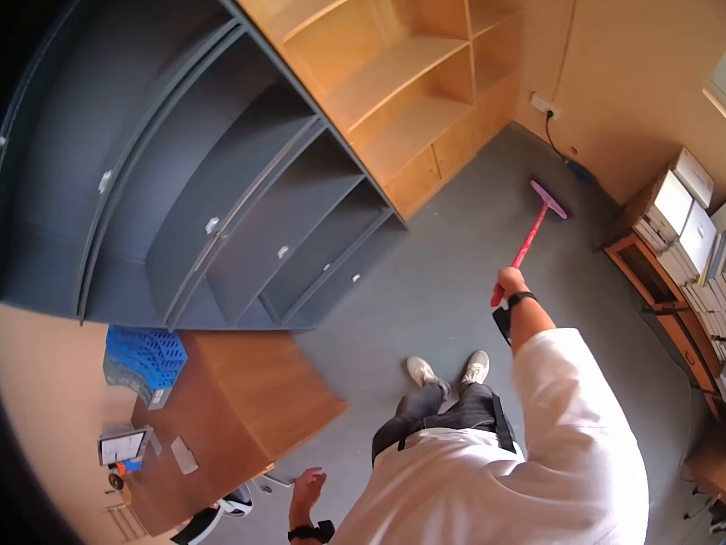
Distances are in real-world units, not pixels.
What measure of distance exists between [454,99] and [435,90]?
0.095 metres

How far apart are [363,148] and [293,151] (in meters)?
0.549

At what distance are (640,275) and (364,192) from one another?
1.349 metres

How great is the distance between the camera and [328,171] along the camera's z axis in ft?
2.793

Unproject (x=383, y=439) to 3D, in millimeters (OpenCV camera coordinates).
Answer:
(41, 445, 644)

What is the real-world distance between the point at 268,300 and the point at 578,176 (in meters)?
1.796

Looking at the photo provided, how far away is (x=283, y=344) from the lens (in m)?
1.499

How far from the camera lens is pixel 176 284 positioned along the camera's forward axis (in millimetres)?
829

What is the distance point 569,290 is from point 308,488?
1333mm

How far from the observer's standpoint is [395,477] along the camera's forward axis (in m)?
0.342

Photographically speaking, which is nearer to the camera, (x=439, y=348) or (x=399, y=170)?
(x=399, y=170)

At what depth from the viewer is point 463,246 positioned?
1.416 meters

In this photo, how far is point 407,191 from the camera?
1.298 meters

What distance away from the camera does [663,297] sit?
2.304 ft

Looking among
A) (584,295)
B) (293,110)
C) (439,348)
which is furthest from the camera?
(439,348)

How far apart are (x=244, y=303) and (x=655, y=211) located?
62.71 inches

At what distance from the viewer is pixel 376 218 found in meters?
1.151

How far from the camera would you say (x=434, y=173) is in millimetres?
1302

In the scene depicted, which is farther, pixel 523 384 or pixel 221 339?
pixel 221 339

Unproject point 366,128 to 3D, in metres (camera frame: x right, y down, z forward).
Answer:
(0.000, -0.609, 1.075)

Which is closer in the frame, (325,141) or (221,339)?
(325,141)

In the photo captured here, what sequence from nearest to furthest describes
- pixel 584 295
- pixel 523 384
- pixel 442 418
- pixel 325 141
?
1. pixel 523 384
2. pixel 442 418
3. pixel 325 141
4. pixel 584 295

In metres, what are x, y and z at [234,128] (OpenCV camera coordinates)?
(-0.411, -0.431, 0.708)
